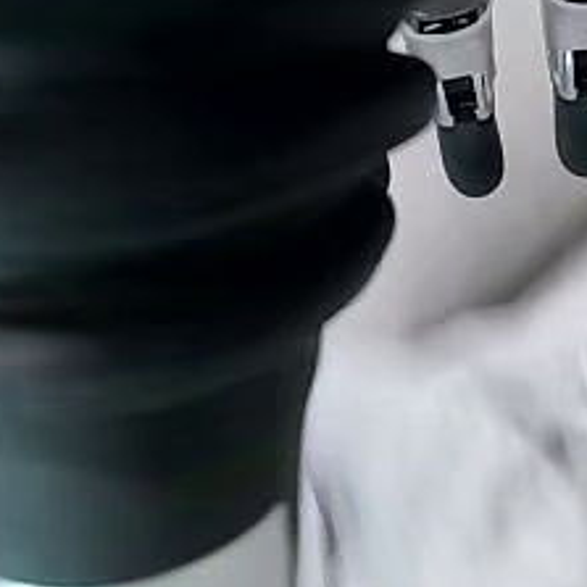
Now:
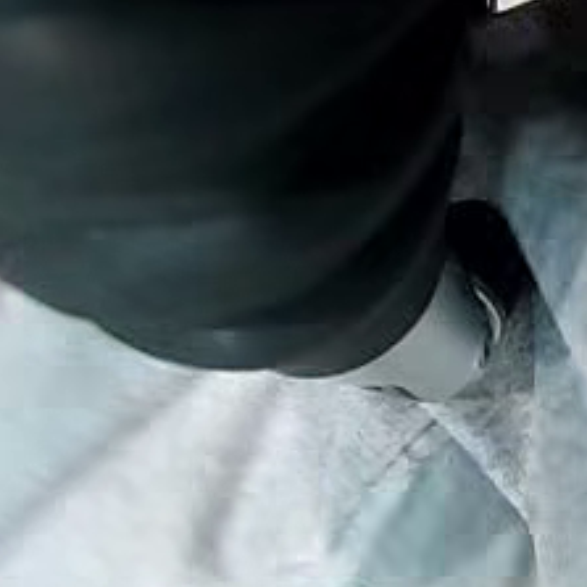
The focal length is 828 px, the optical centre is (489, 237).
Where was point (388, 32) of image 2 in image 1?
on the gripper
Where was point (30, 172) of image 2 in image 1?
on the gripper
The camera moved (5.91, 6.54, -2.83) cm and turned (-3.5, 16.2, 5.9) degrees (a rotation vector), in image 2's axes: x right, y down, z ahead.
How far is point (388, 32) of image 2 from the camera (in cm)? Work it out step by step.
In image 1: it moves with the camera, so can't triangulate
Depth: about 6.4 cm
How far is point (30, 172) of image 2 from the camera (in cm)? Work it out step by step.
In image 1: it moves with the camera, so can't triangulate
Depth: about 5.7 cm
